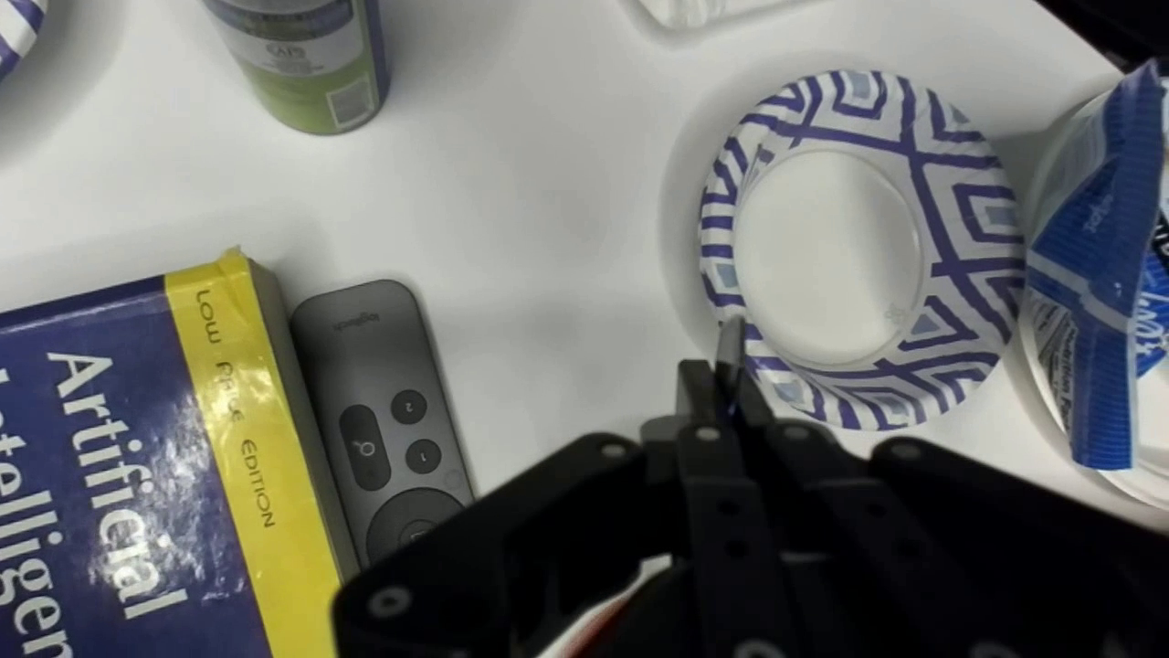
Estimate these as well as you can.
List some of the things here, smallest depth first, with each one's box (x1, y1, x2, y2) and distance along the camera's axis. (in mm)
blue and yellow book: [0, 250, 355, 658]; 202 mm
green can: [204, 0, 389, 134]; 203 mm
blue snack bag: [1027, 61, 1169, 470]; 228 mm
grey remote control: [291, 281, 473, 568]; 254 mm
patterned paper bowl: [699, 70, 1025, 430]; 309 mm

